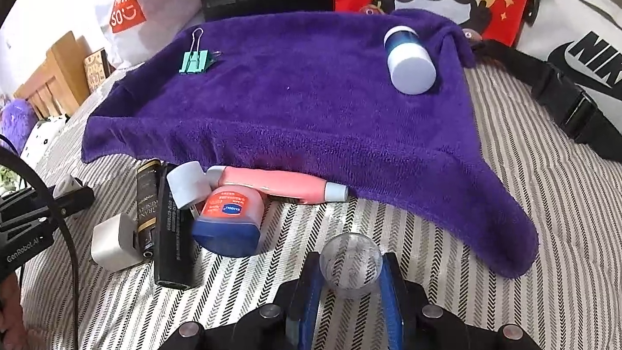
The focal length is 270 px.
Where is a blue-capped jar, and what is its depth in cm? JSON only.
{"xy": [231, 219], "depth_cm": 12.0}
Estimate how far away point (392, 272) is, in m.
0.100
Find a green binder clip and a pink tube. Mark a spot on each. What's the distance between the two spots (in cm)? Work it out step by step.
Green binder clip: at (196, 62), depth ~ 23.7 cm
Pink tube: at (276, 184), depth ~ 14.1 cm
Difference in the image plane ~ 19.4 cm
Depth difference = 23.7 - 14.1 = 9.6 cm
Total distance = sqrt(difference in the image plane**2 + depth difference**2) = sqrt(19.4**2 + 9.6**2) = 21.6 cm
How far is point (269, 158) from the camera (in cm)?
13.7
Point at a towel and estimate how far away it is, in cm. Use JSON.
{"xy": [302, 106], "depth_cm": 19.4}
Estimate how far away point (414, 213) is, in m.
0.142
